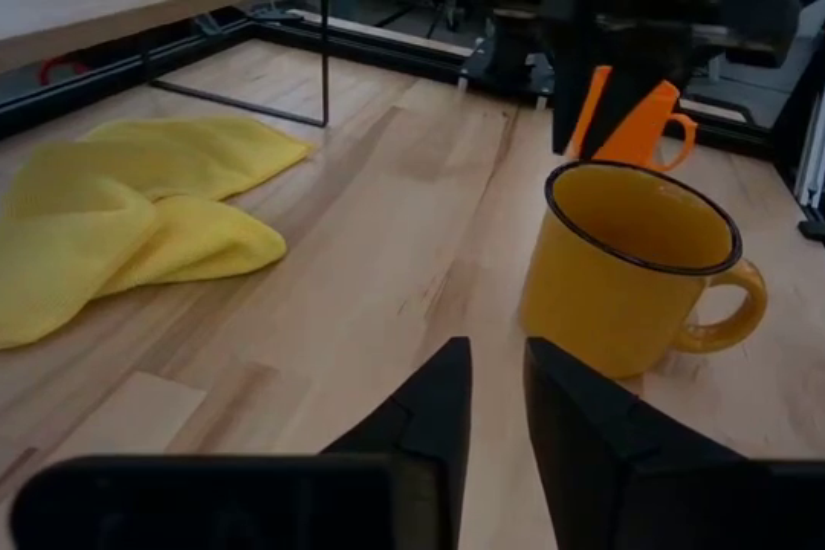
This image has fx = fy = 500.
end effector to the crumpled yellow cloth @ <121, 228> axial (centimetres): 17.5
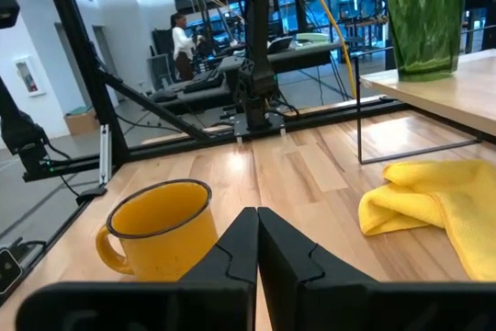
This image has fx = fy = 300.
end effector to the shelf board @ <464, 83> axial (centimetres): 22.9
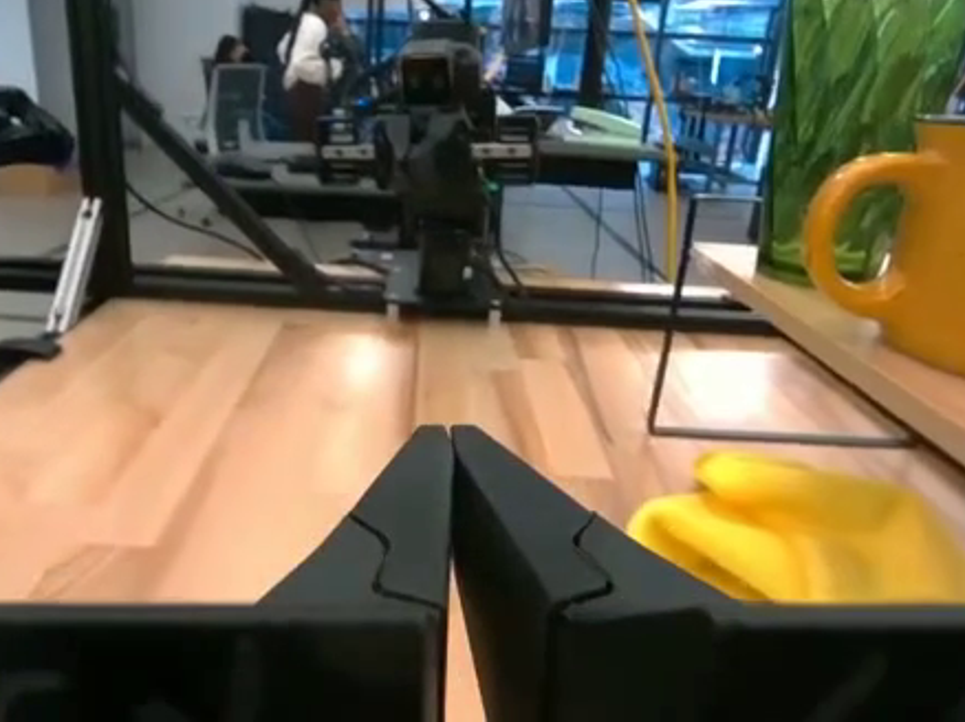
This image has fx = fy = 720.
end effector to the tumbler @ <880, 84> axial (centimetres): 27.4
